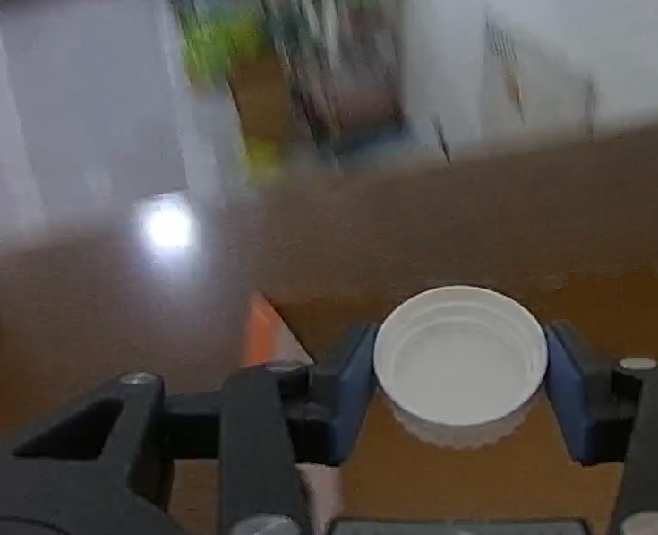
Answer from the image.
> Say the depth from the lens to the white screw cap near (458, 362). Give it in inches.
5.3 inches
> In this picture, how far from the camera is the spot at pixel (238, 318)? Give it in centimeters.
41.6 centimeters
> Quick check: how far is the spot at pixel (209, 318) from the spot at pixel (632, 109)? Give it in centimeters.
90.4 centimeters
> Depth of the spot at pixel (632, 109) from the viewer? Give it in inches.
40.7 inches
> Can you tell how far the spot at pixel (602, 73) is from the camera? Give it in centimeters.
109.1 centimeters
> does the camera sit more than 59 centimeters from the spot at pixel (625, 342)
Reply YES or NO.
NO
